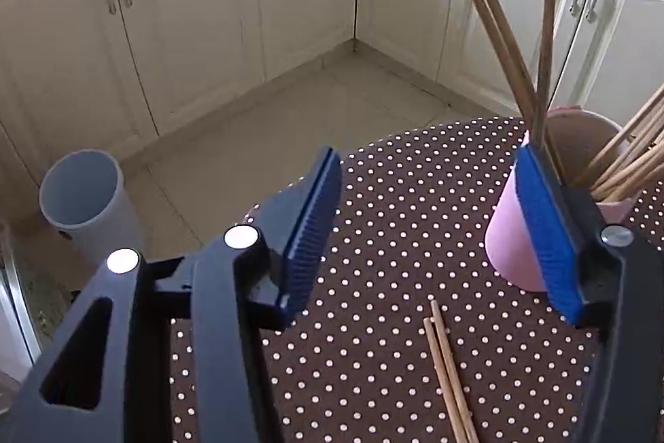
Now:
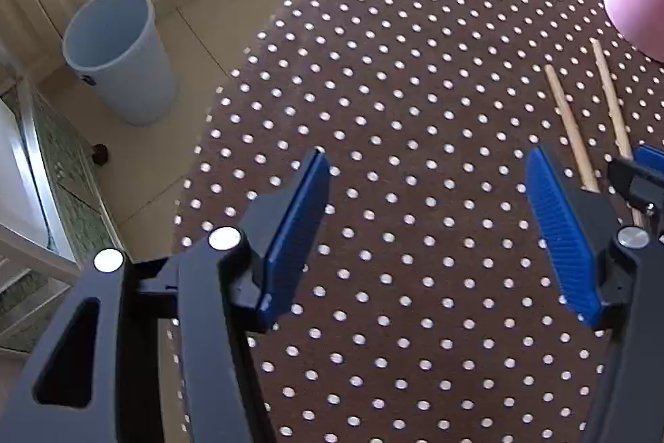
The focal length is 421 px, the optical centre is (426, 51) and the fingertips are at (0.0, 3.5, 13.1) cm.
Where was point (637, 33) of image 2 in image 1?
[508, 274]
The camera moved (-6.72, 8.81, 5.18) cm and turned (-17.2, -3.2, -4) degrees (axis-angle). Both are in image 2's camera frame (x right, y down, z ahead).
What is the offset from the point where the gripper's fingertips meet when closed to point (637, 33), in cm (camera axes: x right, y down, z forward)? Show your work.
In image 1: (508, 274)
Lens distortion: too large to triangulate
Estimated depth ≈ 24.2 cm
Right of the camera ≈ 13.3 cm
Down from the camera ≈ -1.1 cm
Offset = (right, down, depth) − fingertips = (13.3, -1.1, 24.2) − (0.0, 3.5, 13.1) = (13.3, -4.6, 11.1) cm
Would the fingertips close on that exact spot? no
